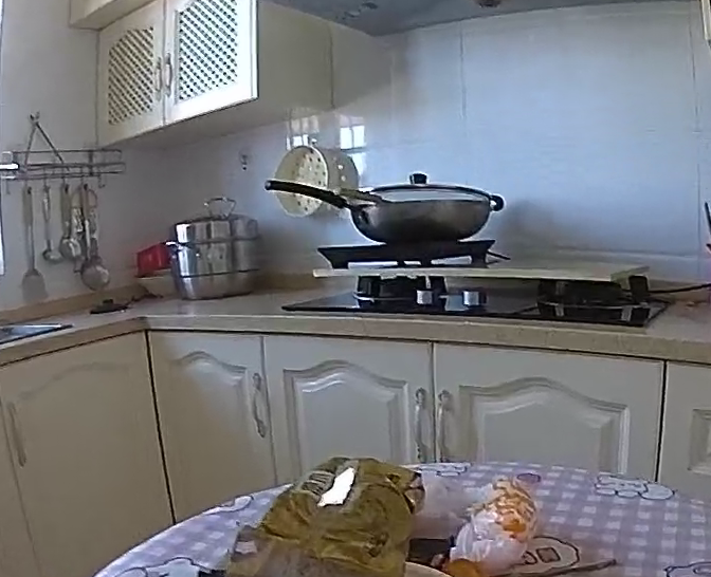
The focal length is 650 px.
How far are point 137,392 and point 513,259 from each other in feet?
3.288

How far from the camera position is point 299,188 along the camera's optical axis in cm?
138.1

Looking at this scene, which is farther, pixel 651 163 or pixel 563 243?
pixel 563 243

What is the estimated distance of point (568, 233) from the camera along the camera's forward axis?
1.540 m

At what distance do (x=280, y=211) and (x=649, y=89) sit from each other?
3.775 feet

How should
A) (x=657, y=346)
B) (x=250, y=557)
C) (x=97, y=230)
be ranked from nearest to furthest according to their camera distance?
(x=250, y=557) < (x=657, y=346) < (x=97, y=230)

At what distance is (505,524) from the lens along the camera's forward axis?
404 mm

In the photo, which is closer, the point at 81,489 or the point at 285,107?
the point at 81,489

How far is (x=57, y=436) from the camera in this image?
1380mm

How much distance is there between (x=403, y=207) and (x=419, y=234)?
0.224 feet

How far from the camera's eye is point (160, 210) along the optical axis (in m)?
2.301

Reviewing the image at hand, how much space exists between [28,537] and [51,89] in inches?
56.16

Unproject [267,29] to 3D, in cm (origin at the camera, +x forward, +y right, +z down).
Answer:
(169.4, -24.8, -72.4)

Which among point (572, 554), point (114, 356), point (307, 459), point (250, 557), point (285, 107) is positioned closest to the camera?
point (250, 557)

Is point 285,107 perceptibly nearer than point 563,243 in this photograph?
No

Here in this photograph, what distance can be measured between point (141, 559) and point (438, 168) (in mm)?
1425

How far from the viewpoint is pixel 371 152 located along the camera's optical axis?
1857mm

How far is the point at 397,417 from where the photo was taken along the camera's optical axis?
1201 mm

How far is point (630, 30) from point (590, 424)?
100.6 cm

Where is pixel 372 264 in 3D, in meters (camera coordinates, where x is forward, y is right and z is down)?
(1.406, 0.037, -0.052)

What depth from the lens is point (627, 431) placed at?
94.4 centimetres

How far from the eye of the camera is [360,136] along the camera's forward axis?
1874 millimetres

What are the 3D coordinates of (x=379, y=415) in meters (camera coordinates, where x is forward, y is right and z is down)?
(1.222, 0.045, 0.241)
